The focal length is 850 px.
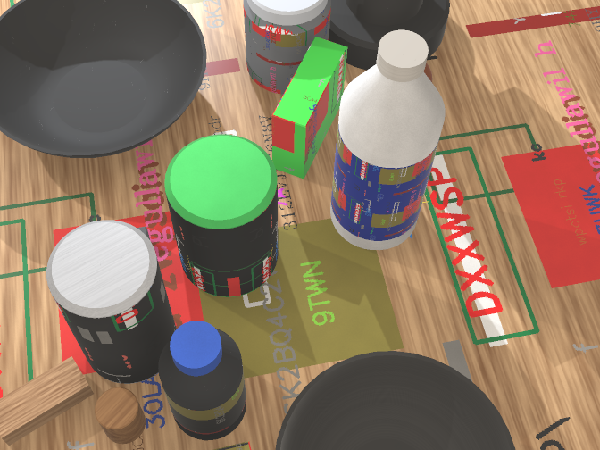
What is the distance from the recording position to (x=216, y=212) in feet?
1.79

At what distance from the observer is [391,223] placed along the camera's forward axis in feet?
2.05

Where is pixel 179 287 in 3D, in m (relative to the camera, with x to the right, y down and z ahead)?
(-0.090, 0.047, 0.639)

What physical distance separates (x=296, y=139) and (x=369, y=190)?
0.286 ft

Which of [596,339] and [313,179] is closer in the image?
[596,339]

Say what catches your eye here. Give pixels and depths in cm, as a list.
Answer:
- can (224, 213): 54.4 cm
- bowl (88, 73): 73.5 cm
- box (308, 107): 63.7 cm

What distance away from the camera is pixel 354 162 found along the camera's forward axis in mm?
571

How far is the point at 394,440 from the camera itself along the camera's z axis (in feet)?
1.90

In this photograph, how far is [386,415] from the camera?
0.58 meters

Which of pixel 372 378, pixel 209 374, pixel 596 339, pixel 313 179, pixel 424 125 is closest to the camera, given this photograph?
pixel 209 374

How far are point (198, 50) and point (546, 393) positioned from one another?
0.38m

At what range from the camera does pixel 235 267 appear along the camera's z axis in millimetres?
591

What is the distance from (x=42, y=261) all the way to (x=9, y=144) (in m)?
0.12

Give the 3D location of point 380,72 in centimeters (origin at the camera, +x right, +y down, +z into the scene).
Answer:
(4.9, -9.2, 51.8)

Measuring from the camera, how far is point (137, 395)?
1.957ft

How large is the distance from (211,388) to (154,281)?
73 mm

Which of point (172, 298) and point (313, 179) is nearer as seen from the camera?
point (172, 298)

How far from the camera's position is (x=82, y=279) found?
50.5cm
